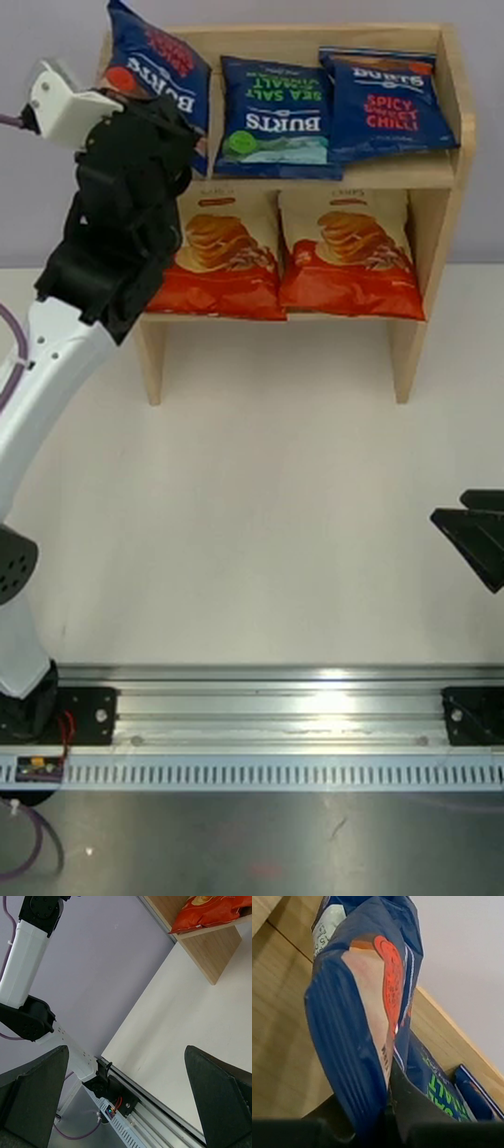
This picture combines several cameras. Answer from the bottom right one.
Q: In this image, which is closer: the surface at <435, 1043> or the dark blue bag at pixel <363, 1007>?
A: That would be the dark blue bag at pixel <363, 1007>.
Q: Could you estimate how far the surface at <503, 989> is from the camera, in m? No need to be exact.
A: Depth: 0.45 m.
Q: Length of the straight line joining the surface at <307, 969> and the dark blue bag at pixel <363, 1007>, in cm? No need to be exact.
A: It comes to 21 cm.
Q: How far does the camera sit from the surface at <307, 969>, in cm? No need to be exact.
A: It's 28 cm away.
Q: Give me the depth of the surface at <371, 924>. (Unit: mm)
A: Depth: 100 mm.
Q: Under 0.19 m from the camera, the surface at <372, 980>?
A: Yes
